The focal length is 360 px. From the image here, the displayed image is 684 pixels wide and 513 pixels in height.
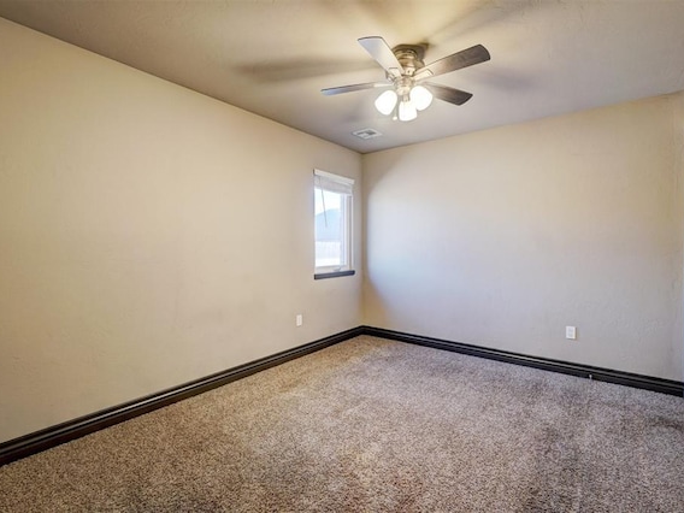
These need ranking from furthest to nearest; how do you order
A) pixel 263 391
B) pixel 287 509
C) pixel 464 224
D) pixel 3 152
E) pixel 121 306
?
pixel 464 224, pixel 263 391, pixel 121 306, pixel 3 152, pixel 287 509

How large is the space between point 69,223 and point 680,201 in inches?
172

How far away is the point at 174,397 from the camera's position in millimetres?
2794

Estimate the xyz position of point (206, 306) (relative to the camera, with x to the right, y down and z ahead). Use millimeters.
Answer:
(-1121, 415, 3045)

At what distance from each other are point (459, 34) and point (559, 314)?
2618 mm

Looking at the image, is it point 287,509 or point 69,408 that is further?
point 69,408

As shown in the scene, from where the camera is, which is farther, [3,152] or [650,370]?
[650,370]

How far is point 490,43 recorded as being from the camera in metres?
2.20

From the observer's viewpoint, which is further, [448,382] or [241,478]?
[448,382]

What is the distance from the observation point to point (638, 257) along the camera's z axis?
9.79ft

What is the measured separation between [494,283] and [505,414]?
1.55 metres

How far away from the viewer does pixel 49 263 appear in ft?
7.20

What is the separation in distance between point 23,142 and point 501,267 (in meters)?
3.88

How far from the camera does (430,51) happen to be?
229 centimetres

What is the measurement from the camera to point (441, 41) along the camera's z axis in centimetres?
217

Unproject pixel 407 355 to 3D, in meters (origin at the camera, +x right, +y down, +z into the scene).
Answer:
(0.71, 1.07, 3.90)

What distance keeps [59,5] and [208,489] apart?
2.56 m

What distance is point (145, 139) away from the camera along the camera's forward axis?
263cm

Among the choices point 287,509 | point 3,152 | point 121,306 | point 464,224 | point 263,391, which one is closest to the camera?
point 287,509

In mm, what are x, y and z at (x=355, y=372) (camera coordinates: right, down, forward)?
(132, 1088, 3406)

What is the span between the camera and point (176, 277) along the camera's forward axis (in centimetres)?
283

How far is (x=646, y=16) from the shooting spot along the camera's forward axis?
190 centimetres

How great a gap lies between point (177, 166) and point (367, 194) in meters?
2.48
